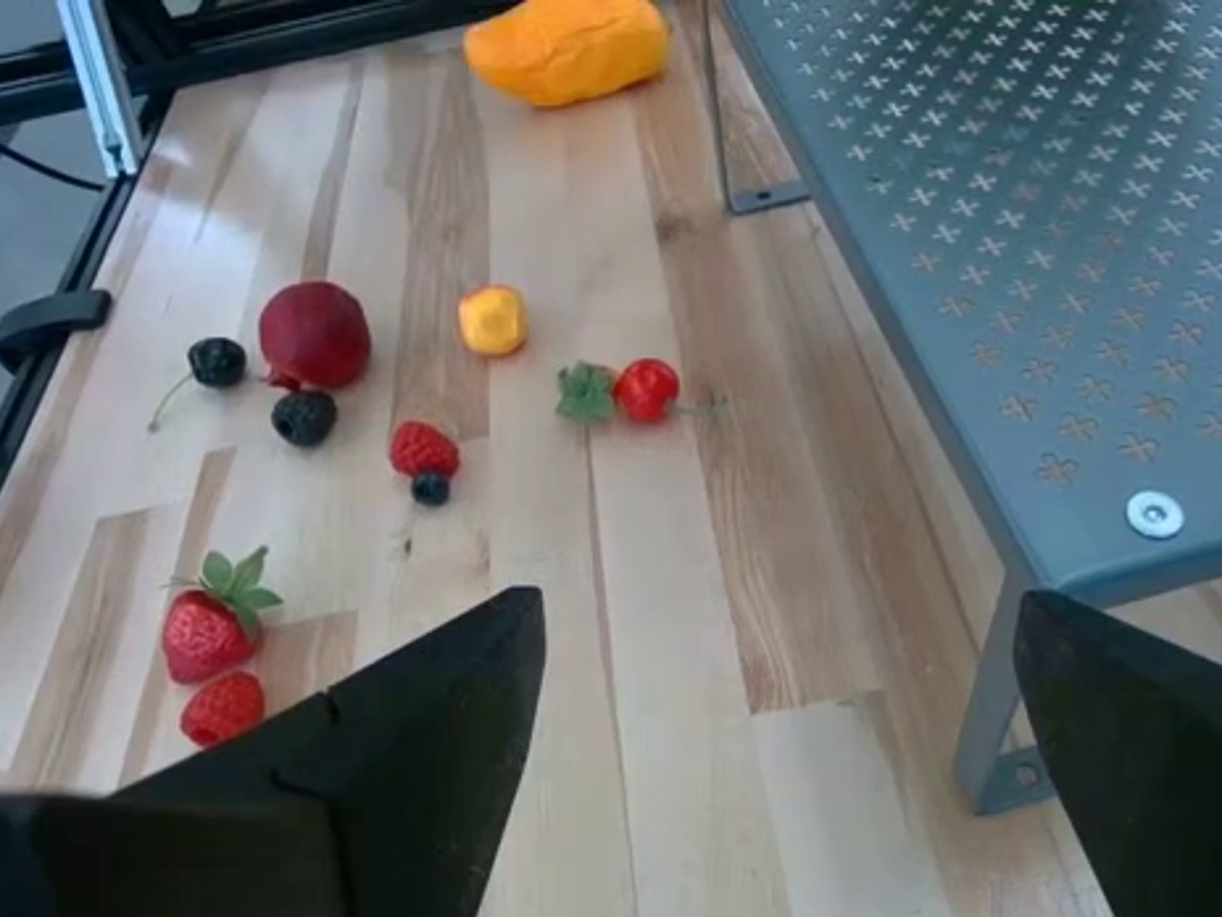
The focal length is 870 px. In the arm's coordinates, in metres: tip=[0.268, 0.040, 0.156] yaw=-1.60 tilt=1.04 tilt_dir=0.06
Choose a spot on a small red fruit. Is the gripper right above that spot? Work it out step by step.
Small red fruit: pixel (222, 712)
Where the gripper would land: (830, 914)
Gap right in the picture ≈ -0.195 m
Gap up in the picture ≈ 0.061 m
Picture right, in the arm's axes = (cos(yaw), sin(yaw)) = (cos(-1.60), sin(-1.60)) = (-0.029, -1.000)
Picture up, in the arm's axes = (-sin(yaw), cos(yaw)) = (1.000, -0.029)
Move = gap right × picture right + gap up × picture up = -0.195 × (-0.029, -1.000) + 0.061 × (1.000, -0.029) = (0.067, 0.193) m
Goal = tip + move = (0.268, 0.040) + (0.067, 0.193) = (0.335, 0.233) m
Distance to move = √(0.067² + 0.193²) = 0.204 m
Lined up (within 0.02 m)? 0.204 ≥ 0.02, so no
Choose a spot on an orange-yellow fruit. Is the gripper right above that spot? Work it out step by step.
Orange-yellow fruit: pixel (493, 306)
Where the gripper would land: (830, 914)
Gap right in the picture ≈ -0.127 m
Gap up in the picture ≈ 0.243 m
Picture right, in the arm's axes = (cos(yaw), sin(yaw)) = (cos(-1.60), sin(-1.60)) = (-0.029, -1.000)
Picture up, in the arm's axes = (-sin(yaw), cos(yaw)) = (1.000, -0.029)
Move = gap right × picture right + gap up × picture up = -0.127 × (-0.029, -1.000) + 0.243 × (1.000, -0.029) = (0.247, 0.120) m
Goal = tip + move = (0.268, 0.040) + (0.247, 0.120) = (0.515, 0.160) m
Distance to move = √(0.247² + 0.120²) = 0.275 m
Lined up (within 0.02 m)? 0.275 ≥ 0.02, so no
